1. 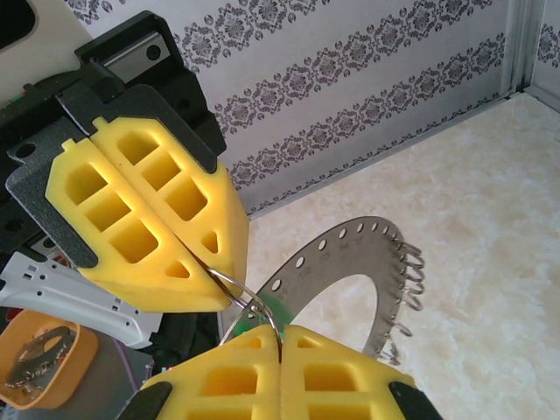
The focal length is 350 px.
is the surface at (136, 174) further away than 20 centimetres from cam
Nope
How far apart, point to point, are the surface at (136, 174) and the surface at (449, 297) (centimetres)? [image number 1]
Approx. 50.6 centimetres
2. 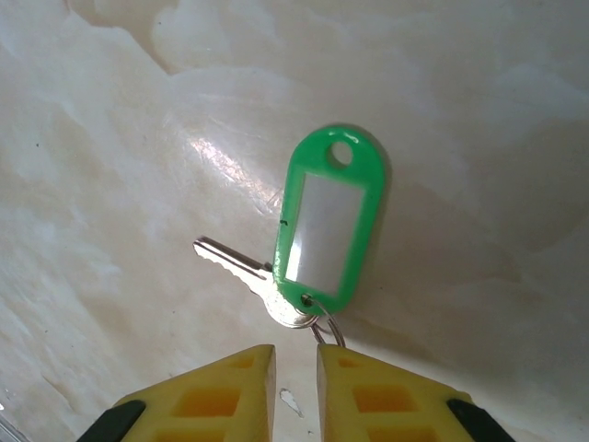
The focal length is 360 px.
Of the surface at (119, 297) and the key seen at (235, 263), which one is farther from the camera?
The surface at (119, 297)
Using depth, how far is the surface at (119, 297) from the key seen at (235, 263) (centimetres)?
Approx. 6.0 centimetres
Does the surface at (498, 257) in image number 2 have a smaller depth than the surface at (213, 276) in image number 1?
Yep
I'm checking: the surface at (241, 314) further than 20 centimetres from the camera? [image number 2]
Nope
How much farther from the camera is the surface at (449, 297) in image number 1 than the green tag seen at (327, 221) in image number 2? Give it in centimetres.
40.7 centimetres
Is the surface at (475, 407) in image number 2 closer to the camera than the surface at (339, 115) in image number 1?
Yep
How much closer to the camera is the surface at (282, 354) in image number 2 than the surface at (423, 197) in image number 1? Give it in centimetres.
50.5 centimetres
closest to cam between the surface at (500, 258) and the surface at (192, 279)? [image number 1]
The surface at (192, 279)
